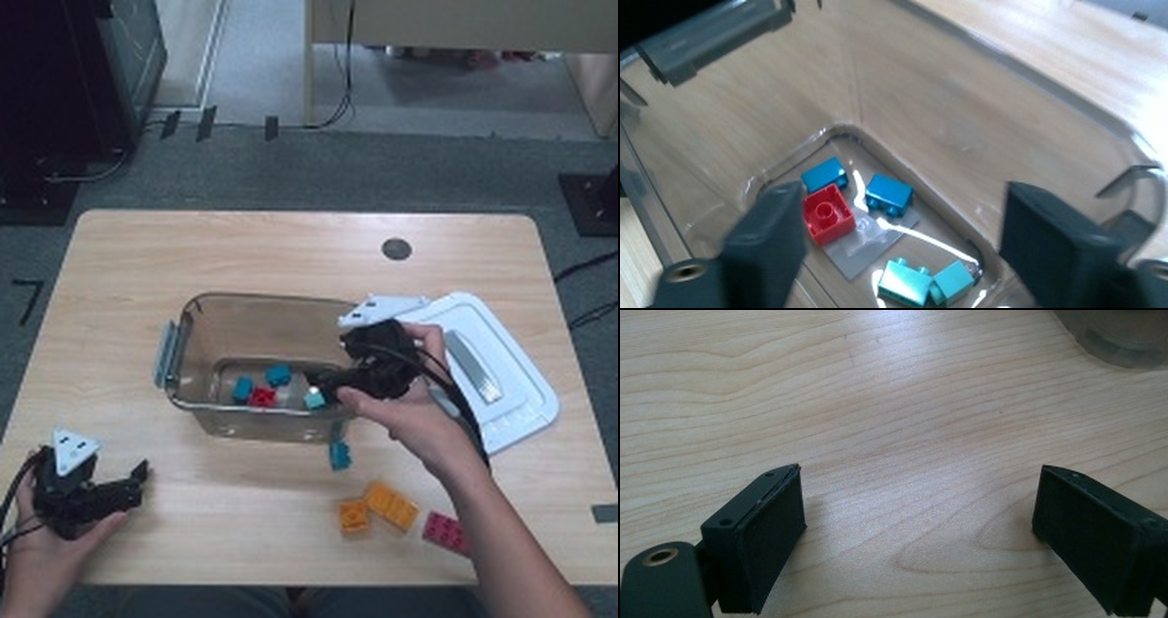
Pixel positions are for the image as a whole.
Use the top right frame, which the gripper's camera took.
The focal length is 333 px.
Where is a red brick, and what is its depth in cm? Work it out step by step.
Position in the image: (828, 213)
Edge pixels: (815, 191), (838, 238)
Size in pixels = sqrt((838 - 815)^2 + (238 - 191)^2) = 52 px
Real size: about 3.8 cm
Depth = focal length * real size / size in pixels = 333 * 3.8 / 52 = 24.3 cm
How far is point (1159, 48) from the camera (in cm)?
32.4
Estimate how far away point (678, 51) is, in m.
0.20
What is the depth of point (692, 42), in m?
0.20
